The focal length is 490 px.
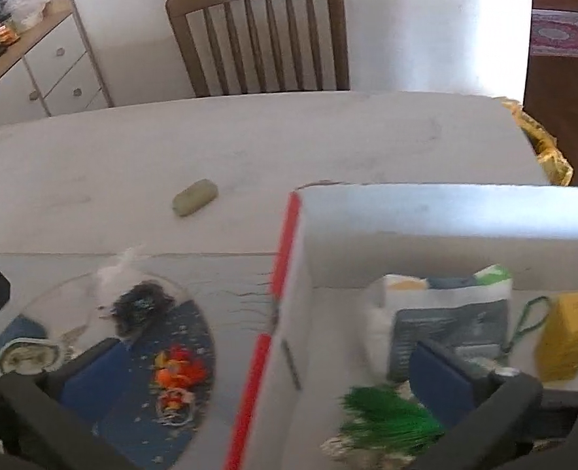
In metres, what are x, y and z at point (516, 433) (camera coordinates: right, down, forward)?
(0.040, 0.034, 0.073)

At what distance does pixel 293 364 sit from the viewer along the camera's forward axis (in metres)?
0.327

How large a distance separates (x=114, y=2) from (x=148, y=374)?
1217 mm

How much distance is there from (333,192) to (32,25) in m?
1.241

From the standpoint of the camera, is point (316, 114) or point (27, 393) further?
point (316, 114)

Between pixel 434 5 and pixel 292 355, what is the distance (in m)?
1.166

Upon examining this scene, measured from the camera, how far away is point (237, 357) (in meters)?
0.387

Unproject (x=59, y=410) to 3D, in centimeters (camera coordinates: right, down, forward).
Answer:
(-4.1, 3.2, 7.7)

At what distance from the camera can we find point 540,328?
354 mm

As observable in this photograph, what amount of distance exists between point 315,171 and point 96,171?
0.294 m

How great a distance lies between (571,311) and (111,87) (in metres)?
1.484

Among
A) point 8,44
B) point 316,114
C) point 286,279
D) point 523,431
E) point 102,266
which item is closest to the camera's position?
point 523,431

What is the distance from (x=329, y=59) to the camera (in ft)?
4.101

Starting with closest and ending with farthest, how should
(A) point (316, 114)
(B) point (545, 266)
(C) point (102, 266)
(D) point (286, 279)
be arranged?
1. (D) point (286, 279)
2. (B) point (545, 266)
3. (C) point (102, 266)
4. (A) point (316, 114)

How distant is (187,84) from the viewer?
142.4 cm

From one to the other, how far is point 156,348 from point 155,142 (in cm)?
32.8

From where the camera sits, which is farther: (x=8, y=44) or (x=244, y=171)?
(x=8, y=44)

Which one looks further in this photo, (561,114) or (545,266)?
(561,114)

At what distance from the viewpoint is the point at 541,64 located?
213.4 cm

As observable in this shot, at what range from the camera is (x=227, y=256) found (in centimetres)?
46.8

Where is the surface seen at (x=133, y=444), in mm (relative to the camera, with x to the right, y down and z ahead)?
(-119, 162, 339)

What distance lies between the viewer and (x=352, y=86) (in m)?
1.384

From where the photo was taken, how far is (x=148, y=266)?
0.474m
